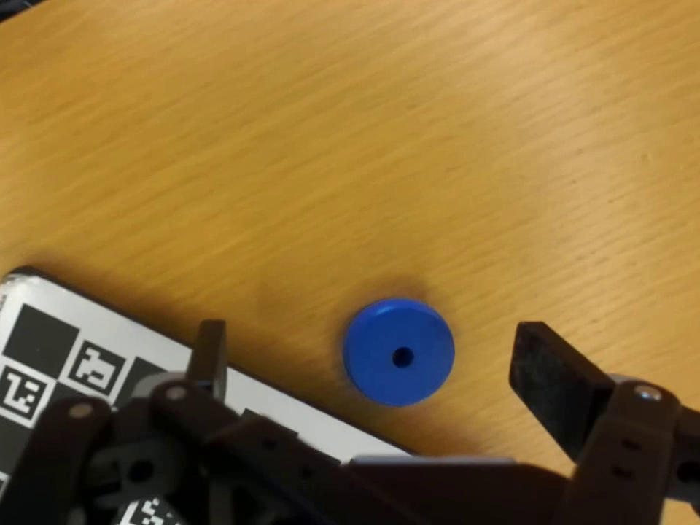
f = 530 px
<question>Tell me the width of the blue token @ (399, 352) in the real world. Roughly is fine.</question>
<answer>38 millimeters</answer>
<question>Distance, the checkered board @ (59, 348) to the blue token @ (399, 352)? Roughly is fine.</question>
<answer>115 millimeters</answer>
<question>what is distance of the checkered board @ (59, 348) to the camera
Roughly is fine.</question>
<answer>176 millimeters</answer>
